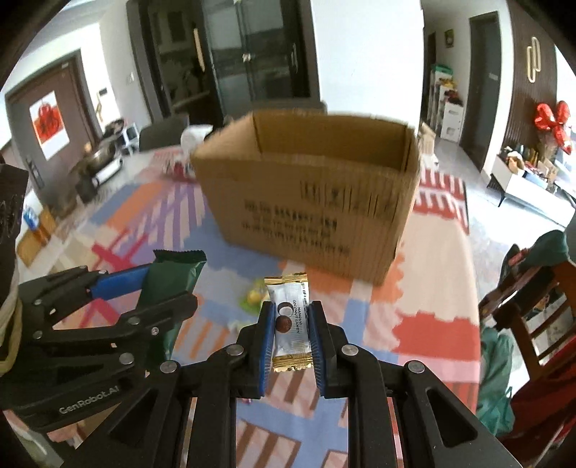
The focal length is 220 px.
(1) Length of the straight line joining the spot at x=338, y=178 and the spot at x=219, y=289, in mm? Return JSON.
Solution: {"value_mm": 200}
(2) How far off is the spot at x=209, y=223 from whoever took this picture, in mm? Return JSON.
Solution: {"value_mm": 366}
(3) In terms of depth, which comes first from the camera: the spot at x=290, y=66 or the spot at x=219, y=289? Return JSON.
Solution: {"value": "spot at x=219, y=289"}
